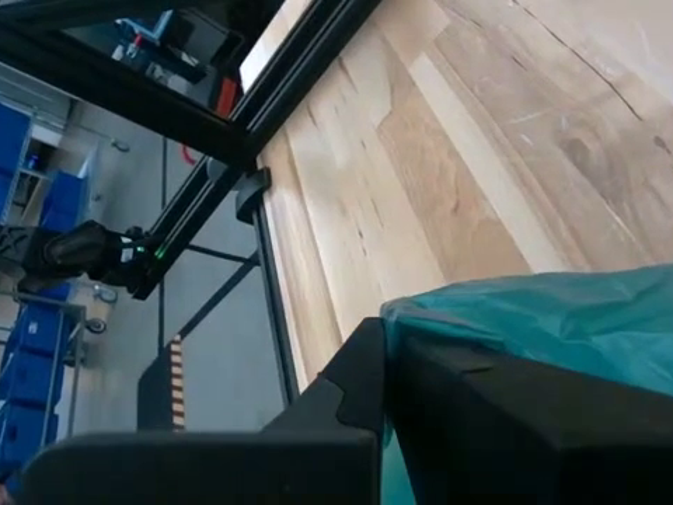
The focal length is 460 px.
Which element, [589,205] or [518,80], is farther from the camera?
[518,80]

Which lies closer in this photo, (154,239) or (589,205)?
(589,205)

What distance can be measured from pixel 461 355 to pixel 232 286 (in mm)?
2015

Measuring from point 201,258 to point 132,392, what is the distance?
2.983 ft

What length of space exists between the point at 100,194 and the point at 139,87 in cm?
443.6

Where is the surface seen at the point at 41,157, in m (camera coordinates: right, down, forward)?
(-2.831, -0.908, 4.325)

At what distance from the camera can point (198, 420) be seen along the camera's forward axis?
1.92m

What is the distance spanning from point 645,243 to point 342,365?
172 millimetres

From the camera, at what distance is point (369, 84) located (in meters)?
0.37

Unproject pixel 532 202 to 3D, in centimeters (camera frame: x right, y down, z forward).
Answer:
(10.0, -2.6, 23.2)

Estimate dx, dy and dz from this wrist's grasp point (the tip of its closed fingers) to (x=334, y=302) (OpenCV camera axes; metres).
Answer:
(-0.012, 0.016, 0.216)

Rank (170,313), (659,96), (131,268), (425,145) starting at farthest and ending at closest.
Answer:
(170,313)
(131,268)
(425,145)
(659,96)

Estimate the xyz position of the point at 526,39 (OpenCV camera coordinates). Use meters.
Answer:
(0.111, -0.124, 0.264)

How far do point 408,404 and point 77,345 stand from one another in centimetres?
367.5

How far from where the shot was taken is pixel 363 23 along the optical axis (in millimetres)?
401

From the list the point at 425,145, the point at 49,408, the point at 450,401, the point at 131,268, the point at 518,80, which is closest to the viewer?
the point at 450,401

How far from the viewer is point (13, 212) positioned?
11.721 ft

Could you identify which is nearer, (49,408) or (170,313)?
(170,313)

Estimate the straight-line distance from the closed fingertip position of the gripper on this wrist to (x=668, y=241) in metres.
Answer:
0.15

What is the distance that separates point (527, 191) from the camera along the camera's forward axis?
0.24 meters

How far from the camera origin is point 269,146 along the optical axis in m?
0.47

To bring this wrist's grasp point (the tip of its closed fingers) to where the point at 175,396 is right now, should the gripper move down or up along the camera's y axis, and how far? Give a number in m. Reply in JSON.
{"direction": "down", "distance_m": 0.650}

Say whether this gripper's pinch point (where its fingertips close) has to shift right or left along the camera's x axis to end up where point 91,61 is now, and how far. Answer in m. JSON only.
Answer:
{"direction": "left", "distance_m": 0.216}

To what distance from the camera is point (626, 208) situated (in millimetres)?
198

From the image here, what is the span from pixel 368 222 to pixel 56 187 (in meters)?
4.43

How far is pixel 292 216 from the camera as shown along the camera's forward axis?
39.9cm

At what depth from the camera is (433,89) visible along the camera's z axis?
311 millimetres
